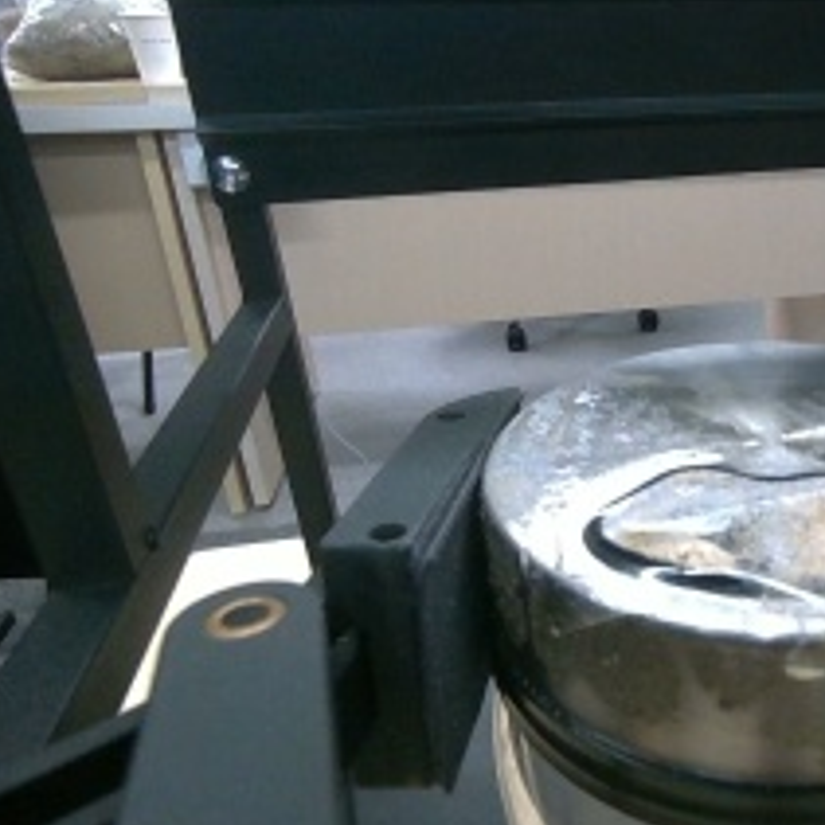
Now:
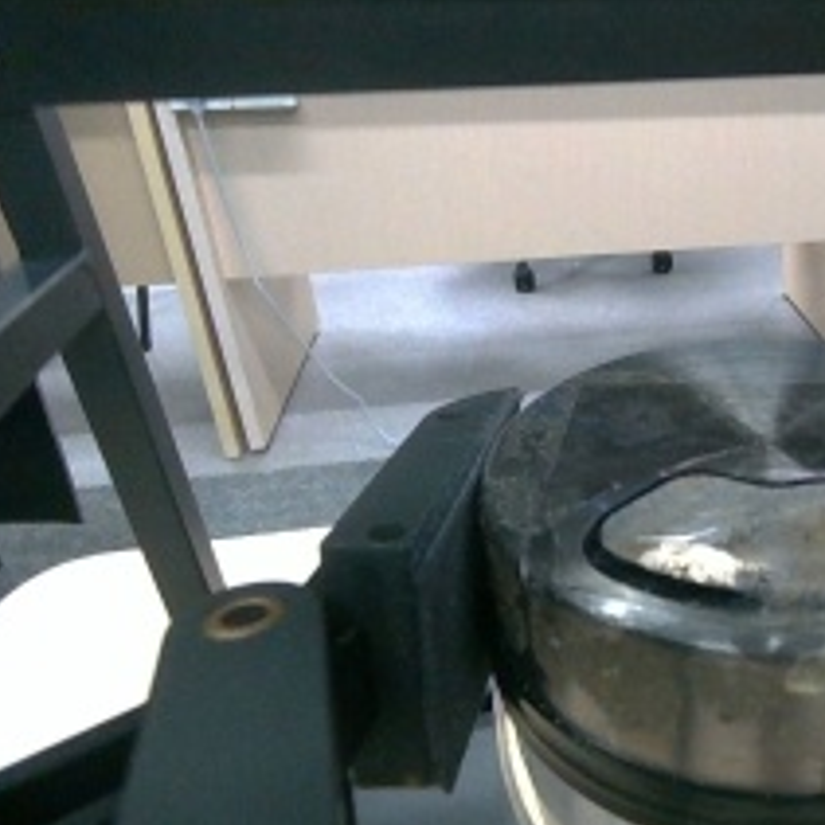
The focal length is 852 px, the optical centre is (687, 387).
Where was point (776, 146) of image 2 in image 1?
[753, 209]
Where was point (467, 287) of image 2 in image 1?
[460, 348]
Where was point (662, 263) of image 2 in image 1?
[649, 322]
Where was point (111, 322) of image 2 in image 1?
[291, 343]
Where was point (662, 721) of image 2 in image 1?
moved
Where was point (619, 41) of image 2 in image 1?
[630, 154]
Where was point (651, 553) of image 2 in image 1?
moved
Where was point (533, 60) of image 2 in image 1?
[575, 168]
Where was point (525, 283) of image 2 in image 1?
[517, 343]
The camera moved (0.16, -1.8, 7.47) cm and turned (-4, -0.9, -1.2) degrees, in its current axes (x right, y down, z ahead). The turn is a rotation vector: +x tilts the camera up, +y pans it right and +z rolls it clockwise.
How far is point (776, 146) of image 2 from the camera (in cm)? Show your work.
Same point in image 1: (753, 209)
Lens distortion: small
Corrected for the turn = (753, 209) rotated by (4, 0.9, 1.2) degrees = (772, 147)
Shift in x = 772 - 776 = -4 px, too small to triangulate
Estimated depth: about 142.6 cm
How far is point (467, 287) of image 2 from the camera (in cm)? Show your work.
Same point in image 1: (460, 348)
Lens distortion: small
Corrected for the turn = (460, 348) rotated by (4, 0.9, 1.2) degrees = (474, 284)
Shift in x = 474 - 467 = 7 px, too small to triangulate
Estimated depth: about 221.4 cm
